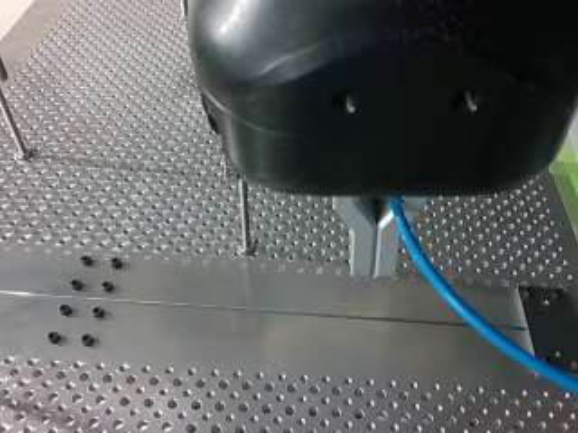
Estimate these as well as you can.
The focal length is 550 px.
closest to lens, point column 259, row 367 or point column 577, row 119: Point column 259, row 367.
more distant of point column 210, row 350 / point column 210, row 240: Point column 210, row 240.
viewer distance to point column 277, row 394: 48.4 centimetres.
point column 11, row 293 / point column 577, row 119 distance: 75.4 centimetres.
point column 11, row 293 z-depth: 55.5 centimetres.
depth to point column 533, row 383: 49.2 centimetres.
